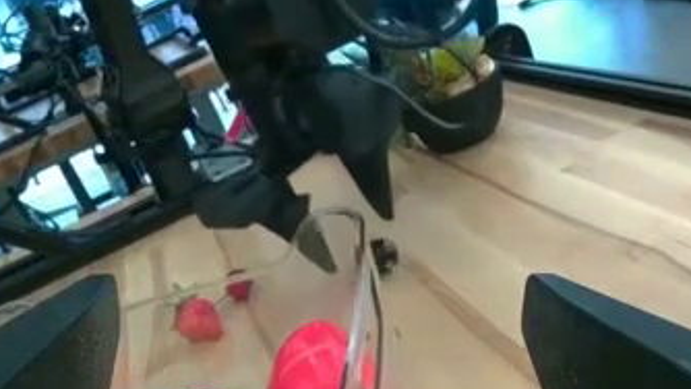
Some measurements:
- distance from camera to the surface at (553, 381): 107 millimeters
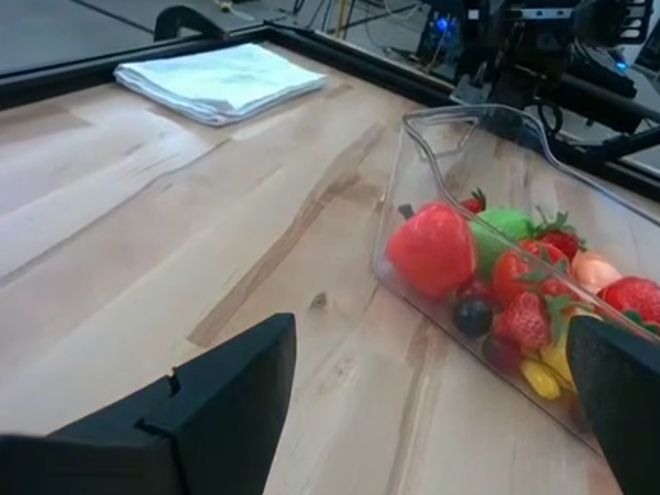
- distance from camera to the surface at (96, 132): 429 millimeters
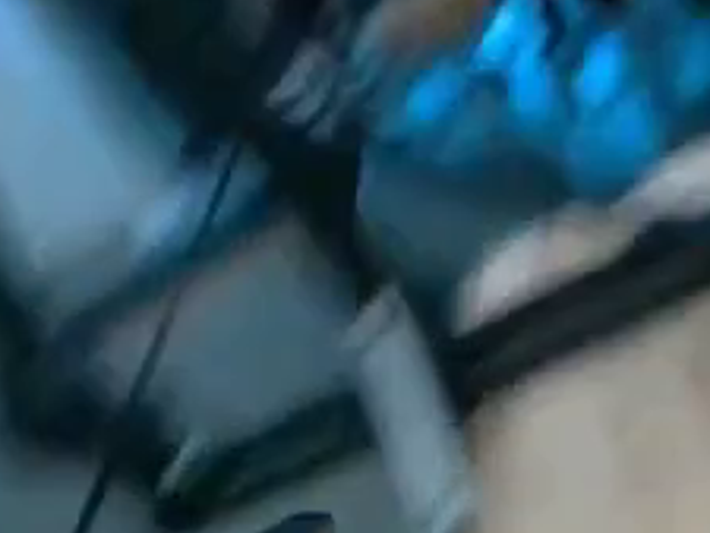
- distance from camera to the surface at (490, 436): 684 millimeters
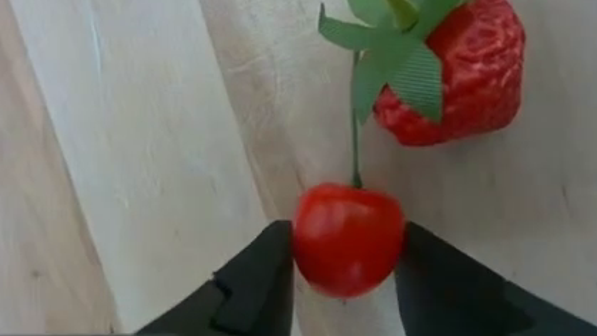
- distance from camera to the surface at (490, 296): 69 millimeters
